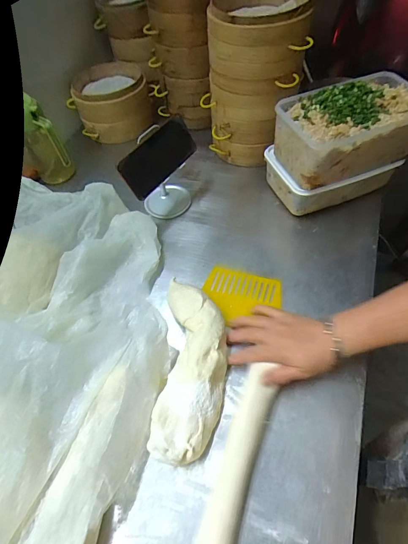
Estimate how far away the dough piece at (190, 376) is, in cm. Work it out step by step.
Edge pixels: (200, 289), (176, 465)
Real size ≈ 24.9 cm
Size in the image = √((200 - 176)² + (465 - 289)²) = 178 px
Focal length ≈ 320 px
Depth = focal length × real size / size in the image = 320 × 24.9 / 178 = 44.8 cm
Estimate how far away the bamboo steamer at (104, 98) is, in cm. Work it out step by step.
Edge pixels: (66, 102), (151, 103)
Real size ≈ 21.4 cm
Size in the image = √((151 - 66)² + (103 - 102)²) = 85 px
Depth = focal length × real size / size in the image = 320 × 21.4 / 85 = 80.6 cm
